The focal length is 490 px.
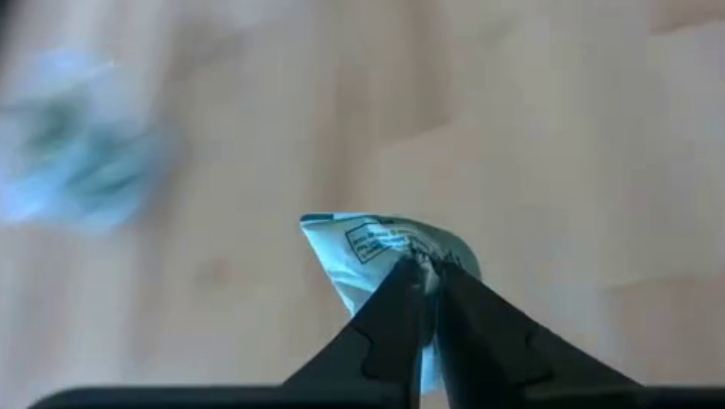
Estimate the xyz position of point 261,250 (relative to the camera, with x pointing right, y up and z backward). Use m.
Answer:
(-0.046, -0.021, -0.228)

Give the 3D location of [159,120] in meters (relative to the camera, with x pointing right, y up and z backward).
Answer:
(-0.122, 0.051, -0.300)

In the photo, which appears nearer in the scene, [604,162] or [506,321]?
[506,321]

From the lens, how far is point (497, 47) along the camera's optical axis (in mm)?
214

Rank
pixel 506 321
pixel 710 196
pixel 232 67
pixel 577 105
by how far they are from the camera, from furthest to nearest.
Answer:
pixel 232 67 → pixel 577 105 → pixel 710 196 → pixel 506 321

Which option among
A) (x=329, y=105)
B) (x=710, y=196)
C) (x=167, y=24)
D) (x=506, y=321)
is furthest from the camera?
(x=167, y=24)

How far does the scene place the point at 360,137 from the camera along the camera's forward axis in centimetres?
22.8

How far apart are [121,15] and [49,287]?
204mm

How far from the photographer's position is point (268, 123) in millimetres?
258

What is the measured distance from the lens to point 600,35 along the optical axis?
195mm

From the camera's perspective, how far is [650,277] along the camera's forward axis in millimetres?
154

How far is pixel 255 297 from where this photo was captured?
220mm

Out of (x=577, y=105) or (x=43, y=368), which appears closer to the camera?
(x=577, y=105)

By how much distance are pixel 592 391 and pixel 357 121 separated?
0.200m

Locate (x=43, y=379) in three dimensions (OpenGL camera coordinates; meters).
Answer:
(-0.165, -0.090, -0.260)

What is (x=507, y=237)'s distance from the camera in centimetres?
18.0

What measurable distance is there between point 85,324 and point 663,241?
26.9cm

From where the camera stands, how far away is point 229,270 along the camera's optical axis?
0.762 ft

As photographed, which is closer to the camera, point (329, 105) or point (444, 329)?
point (444, 329)

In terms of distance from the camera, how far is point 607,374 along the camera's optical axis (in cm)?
6.0

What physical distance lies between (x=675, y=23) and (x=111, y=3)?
1.248ft

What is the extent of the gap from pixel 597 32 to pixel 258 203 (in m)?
0.169

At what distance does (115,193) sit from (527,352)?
0.258 metres
